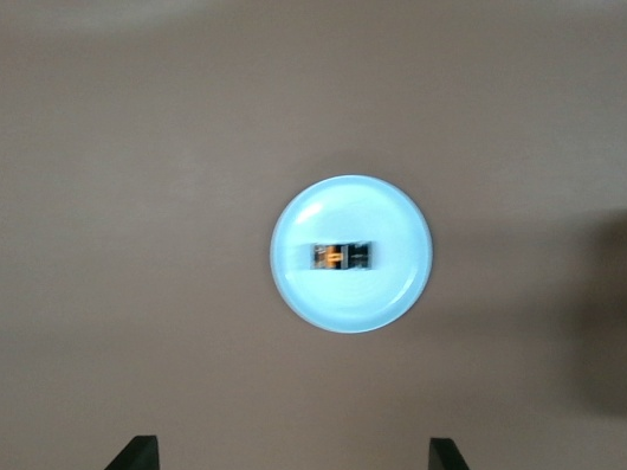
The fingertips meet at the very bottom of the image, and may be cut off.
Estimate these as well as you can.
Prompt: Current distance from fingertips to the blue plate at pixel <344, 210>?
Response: It measures 41.2 cm.

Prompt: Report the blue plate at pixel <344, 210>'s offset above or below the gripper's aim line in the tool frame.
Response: Move the gripper 12.2 cm up.

